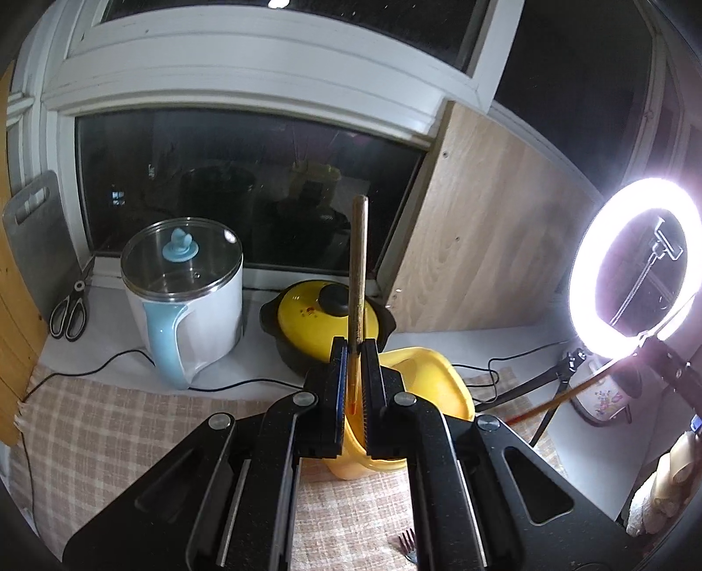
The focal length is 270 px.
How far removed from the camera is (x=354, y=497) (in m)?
0.249

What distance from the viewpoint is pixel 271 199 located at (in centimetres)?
42.1

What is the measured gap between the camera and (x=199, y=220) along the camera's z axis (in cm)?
33.9

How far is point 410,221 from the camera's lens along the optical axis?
0.397 meters

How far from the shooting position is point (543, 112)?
1.230 ft

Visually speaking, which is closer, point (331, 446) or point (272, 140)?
point (331, 446)

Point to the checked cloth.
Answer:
[110, 434]

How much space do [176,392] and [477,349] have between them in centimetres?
56.5

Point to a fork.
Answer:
[407, 542]

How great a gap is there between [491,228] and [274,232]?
1.265ft

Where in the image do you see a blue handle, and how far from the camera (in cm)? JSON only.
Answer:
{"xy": [164, 337], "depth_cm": 22.0}

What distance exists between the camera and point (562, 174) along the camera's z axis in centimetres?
40.1

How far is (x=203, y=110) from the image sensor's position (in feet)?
0.960

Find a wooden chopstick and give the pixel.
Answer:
(358, 264)

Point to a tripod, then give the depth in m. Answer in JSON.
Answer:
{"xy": [563, 371], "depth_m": 0.294}

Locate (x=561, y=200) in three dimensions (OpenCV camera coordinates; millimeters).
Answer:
(457, -171, 438)

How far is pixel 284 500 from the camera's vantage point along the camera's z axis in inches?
1.66

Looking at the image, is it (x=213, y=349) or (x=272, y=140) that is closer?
(x=213, y=349)

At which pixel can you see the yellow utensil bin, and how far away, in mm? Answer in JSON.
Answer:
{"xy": [432, 382], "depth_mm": 286}

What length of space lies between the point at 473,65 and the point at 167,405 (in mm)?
653

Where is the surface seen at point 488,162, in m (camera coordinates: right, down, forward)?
(0.213, -0.182, 0.356)

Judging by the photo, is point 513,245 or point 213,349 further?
point 513,245

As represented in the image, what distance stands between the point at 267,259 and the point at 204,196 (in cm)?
17.0
